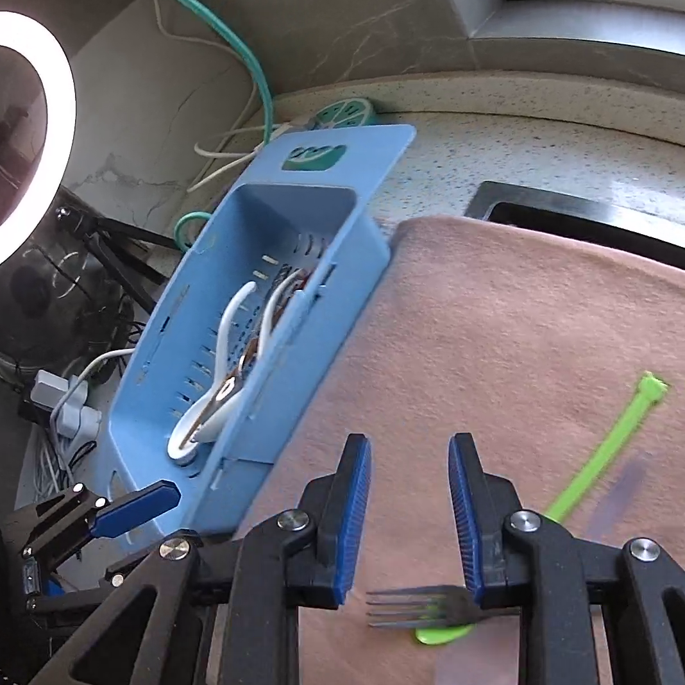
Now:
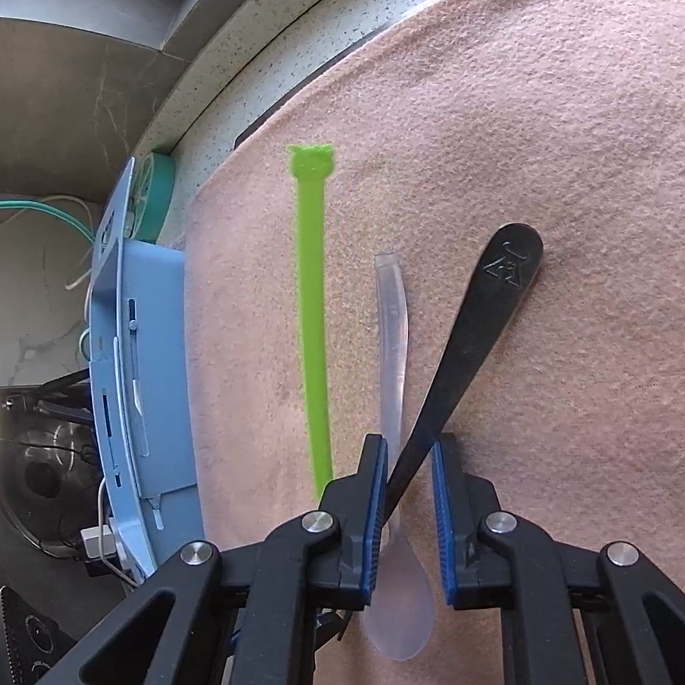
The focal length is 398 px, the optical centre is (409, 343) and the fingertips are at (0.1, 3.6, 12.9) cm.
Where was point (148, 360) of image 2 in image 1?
[311, 333]
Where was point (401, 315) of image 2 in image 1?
[629, 493]
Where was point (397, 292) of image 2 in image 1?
[638, 482]
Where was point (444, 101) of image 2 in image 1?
out of view
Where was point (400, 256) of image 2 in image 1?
[650, 460]
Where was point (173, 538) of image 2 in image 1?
[218, 503]
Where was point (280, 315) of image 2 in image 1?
[520, 420]
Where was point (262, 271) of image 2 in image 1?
[518, 369]
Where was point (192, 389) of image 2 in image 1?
[338, 388]
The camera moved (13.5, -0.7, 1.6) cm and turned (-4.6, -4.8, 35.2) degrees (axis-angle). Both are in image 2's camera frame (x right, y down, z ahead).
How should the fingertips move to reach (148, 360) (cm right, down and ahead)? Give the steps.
Same point in image 1: (311, 333)
Lens distortion: too large to triangulate
Depth ≈ 22.5 cm
Right of the camera ≈ -17.5 cm
Down from the camera ≈ 1.1 cm
Offset = (right, down, depth) - fingertips = (-17.5, 1.1, 22.5) - (0.1, 3.6, 12.9) = (-17.6, -2.5, 9.6) cm
Would the fingertips close on that exact spot? no
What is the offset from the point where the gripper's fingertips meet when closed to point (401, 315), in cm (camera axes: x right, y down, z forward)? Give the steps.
Same point in image 1: (629, 493)
Lens distortion: too large to triangulate
Depth ≈ 12.9 cm
Right of the camera = (x - centre x) * depth / focal length = (401 - 409) * 12.9 / 398 = -0.3 cm
Down from the camera = (y - centre y) * depth / focal length = (315 - 343) * 12.9 / 398 = -0.9 cm
Offset = (right, down, depth) - fingertips = (-0.3, -0.9, 12.9) - (0.1, 3.6, 12.9) = (-0.4, -4.5, 0.0) cm
Would the fingertips close on that exact spot? no
